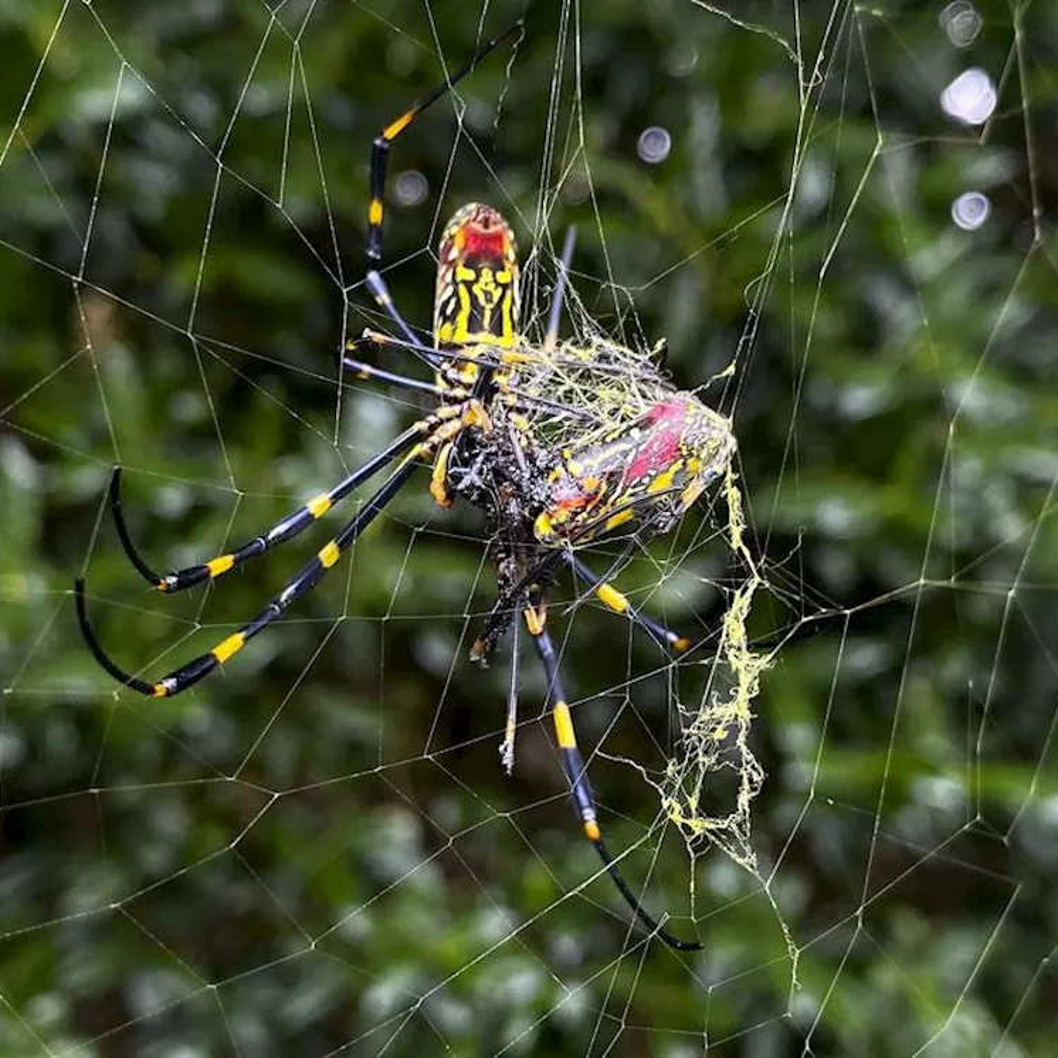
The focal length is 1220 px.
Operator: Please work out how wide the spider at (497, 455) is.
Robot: 55 mm.
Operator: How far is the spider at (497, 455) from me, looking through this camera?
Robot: 114 mm.
